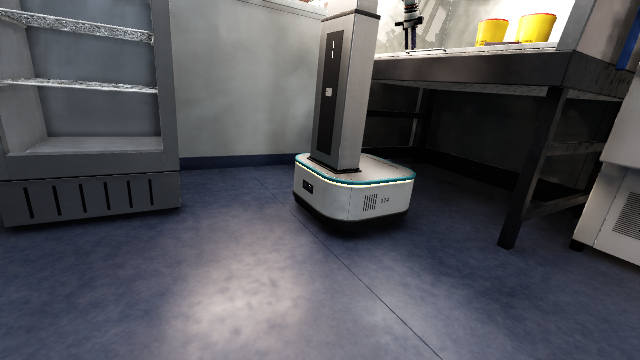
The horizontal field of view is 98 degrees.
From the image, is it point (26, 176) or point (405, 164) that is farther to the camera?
point (405, 164)

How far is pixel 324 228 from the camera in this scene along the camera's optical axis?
1.263 metres

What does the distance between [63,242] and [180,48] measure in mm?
1175

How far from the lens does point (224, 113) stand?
6.099 ft

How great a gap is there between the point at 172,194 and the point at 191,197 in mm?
212

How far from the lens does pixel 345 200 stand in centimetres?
113.1

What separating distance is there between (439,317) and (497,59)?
103.9 cm

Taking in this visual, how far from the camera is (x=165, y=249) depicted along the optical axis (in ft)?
3.286

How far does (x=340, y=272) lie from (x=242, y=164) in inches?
51.38

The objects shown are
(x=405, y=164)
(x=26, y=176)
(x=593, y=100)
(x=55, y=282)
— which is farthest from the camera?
(x=405, y=164)

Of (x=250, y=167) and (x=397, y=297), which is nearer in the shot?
(x=397, y=297)

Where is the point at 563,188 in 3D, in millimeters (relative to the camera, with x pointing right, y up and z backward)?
(1498, -52, -1726)

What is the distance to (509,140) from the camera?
6.775 feet

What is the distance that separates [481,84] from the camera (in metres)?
1.273

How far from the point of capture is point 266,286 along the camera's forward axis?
86.9cm

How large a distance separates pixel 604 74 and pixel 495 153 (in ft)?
3.466

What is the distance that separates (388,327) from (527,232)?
110.3 centimetres

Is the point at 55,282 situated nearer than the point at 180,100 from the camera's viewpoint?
Yes

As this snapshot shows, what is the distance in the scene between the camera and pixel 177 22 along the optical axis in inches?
62.18

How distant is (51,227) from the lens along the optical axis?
1066 millimetres

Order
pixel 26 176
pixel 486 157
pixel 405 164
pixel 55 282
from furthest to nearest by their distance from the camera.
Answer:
pixel 405 164, pixel 486 157, pixel 26 176, pixel 55 282

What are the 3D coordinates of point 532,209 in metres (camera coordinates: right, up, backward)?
(0.953, -0.132, -1.258)

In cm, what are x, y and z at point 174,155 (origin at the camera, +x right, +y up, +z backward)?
(-61.0, 10.3, -117.6)
